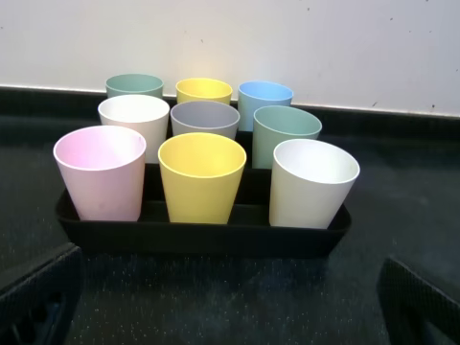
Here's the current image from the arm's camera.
The axial distance from the jaws to the white cup at [310, 182] is 14.8 cm.
Measured along the approach axis, the fingertips are short of the black tray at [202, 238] by 14.3 cm.
The TCP must translate sideways to align with the white cup at [310, 182], by 6.6 cm to the right.
From the lens, the pink cup at [101, 171] is about 23.7 cm away.
Compared with the fingertips, the black tray sits off to the side by 2.0 cm to the left.
The lateral offset of the pink cup at [101, 171] from the gripper fingertips is 9.6 cm to the left.
